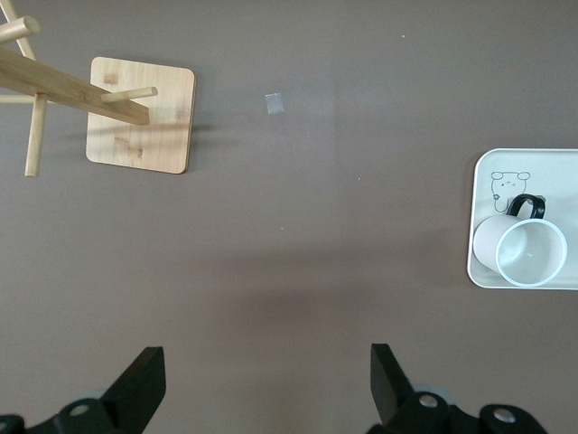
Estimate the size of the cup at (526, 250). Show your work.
Physical size ≈ 10.9 cm
Endpoints: (500, 215), (548, 280)
Size in the image = √((548 − 500)² + (280 − 215)²) = 81 px
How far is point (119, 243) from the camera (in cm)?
57.9
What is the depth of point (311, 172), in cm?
55.2
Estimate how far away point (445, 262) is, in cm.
56.3
